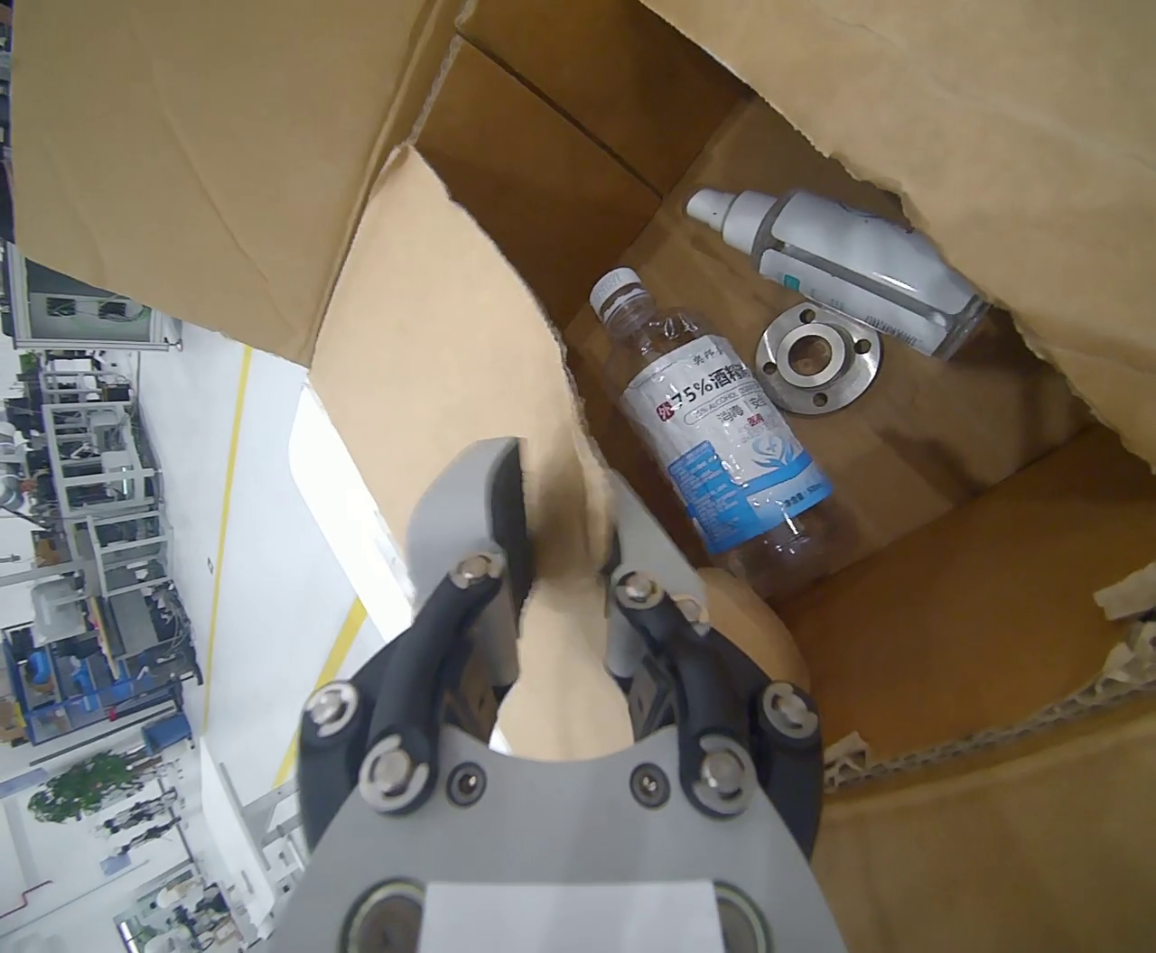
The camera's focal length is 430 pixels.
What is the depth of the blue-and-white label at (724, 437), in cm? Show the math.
Real size: about 5.6 cm
Endpoints: (668, 472), (775, 408)
Size in the image = sqrt((775 - 668)^2 + (472 - 408)^2) = 125 px
Distance from the camera = focal length * real size / size in the image = 430 * 5.6 / 125 = 19.3 cm
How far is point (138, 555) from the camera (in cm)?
375.8
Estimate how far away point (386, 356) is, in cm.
17.4
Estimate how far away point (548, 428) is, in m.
0.127
